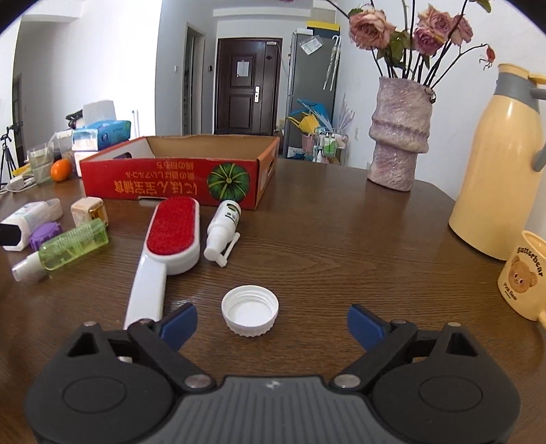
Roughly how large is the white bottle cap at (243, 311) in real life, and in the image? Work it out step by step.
True size ~ 4.1 cm
Edges: (221, 311), (278, 311)
Size in the image = 278 - 221 = 57 px
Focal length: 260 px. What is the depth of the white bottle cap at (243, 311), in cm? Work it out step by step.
Distance = focal length * true size / size in the image = 260 * 4.1 / 57 = 18.7 cm
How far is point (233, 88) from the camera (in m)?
4.002
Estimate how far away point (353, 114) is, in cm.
177.6
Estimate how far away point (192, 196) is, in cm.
34.5
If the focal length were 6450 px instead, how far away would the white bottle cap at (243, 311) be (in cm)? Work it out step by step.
Distance = focal length * true size / size in the image = 6450 * 4.1 / 57 = 463.9 cm
